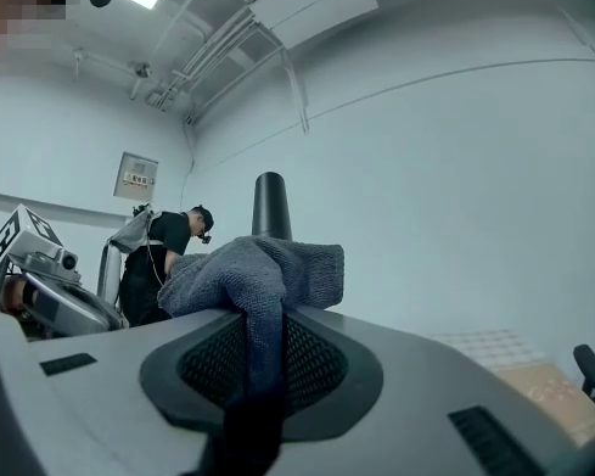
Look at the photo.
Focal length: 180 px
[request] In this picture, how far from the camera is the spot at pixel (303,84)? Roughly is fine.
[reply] 1.3 m
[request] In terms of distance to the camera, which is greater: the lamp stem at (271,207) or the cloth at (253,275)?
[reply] the lamp stem
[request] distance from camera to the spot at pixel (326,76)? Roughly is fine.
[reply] 1.2 m
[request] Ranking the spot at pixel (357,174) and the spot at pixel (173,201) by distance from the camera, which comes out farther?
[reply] the spot at pixel (173,201)
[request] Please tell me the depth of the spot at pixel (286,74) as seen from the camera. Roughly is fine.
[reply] 1.4 m
